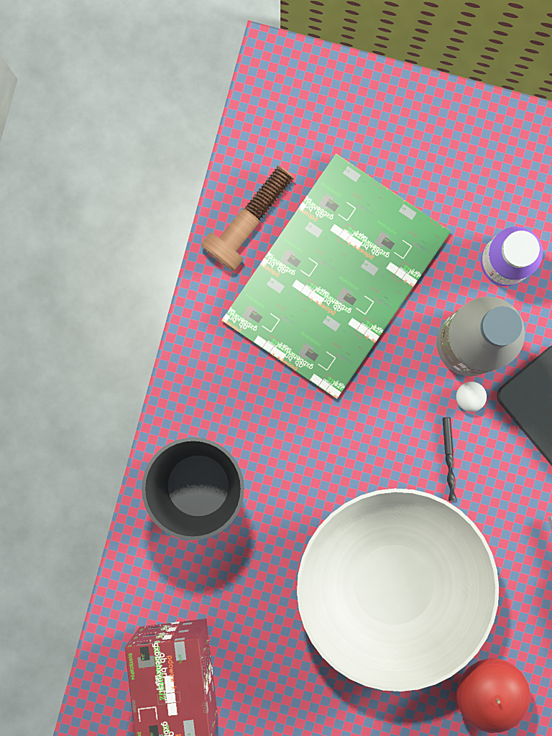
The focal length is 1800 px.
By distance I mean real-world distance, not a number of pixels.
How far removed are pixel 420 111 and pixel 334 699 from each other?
1.738ft

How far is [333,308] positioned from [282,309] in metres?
0.04

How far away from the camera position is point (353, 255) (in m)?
1.60

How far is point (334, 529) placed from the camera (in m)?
1.57

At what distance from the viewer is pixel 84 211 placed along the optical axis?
2.35 metres

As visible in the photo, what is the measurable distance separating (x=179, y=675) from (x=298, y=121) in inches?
20.08

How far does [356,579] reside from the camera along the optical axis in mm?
1595

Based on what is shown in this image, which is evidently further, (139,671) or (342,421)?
(342,421)

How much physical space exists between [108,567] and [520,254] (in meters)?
0.46

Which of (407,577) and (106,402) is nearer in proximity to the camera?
(407,577)

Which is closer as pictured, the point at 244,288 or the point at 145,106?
the point at 244,288

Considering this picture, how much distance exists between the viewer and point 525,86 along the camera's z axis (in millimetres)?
2273

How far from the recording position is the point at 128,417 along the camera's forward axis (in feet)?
7.66

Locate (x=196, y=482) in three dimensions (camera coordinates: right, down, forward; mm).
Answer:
(-70, 102, 1598)

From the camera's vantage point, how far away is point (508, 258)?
1506 mm

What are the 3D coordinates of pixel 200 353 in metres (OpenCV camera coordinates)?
(-0.067, -0.013, 1.607)

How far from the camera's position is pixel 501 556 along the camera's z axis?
5.248ft
